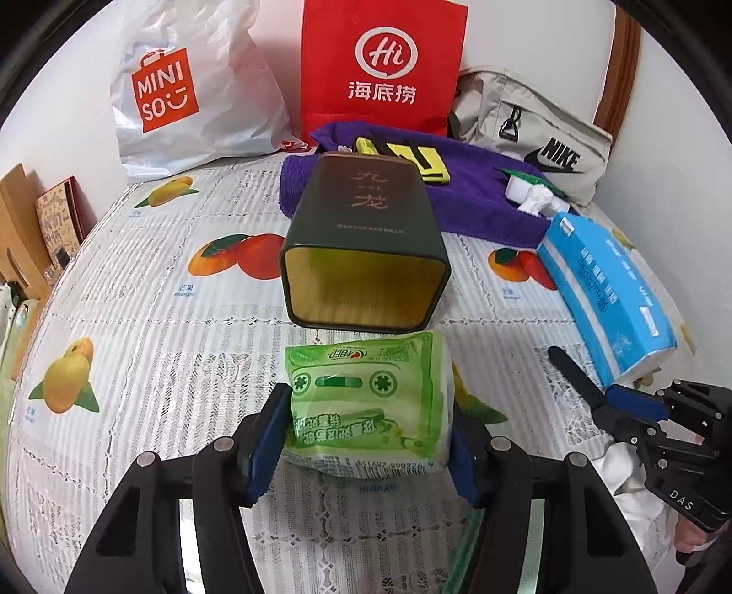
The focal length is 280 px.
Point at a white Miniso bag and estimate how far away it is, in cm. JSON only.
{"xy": [176, 126], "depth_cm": 21.6}
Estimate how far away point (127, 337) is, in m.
0.142
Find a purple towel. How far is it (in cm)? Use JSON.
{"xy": [471, 205], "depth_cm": 21.9}
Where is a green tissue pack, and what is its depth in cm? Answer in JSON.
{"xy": [372, 405], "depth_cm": 9.2}
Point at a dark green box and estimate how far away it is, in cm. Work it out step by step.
Pixel: (364, 261)
Edges: (286, 236), (445, 248)
Size in pixels = √((445 − 286)² + (248 − 236)²) = 159 px
Real size ≈ 7.3 cm
Depth = focal length × real size / size in pixels = 280 × 7.3 / 159 = 12.9 cm
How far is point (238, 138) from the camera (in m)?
0.271
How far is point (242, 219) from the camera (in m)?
0.226
